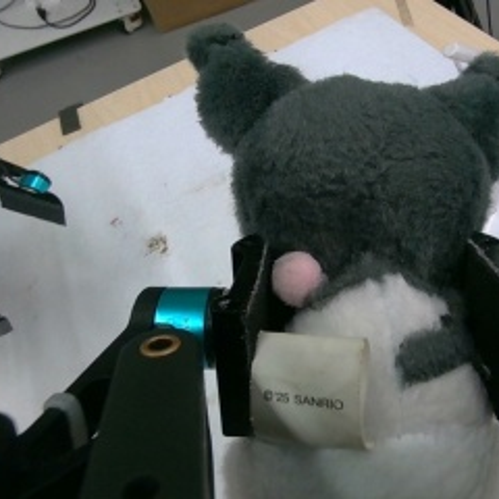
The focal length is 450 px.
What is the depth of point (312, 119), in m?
0.085
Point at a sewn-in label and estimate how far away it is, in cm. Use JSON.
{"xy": [306, 369], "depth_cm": 7.1}
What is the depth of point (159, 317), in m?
0.079
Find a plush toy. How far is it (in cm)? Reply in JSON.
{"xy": [371, 161], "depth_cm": 8.1}
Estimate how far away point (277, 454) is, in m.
0.076
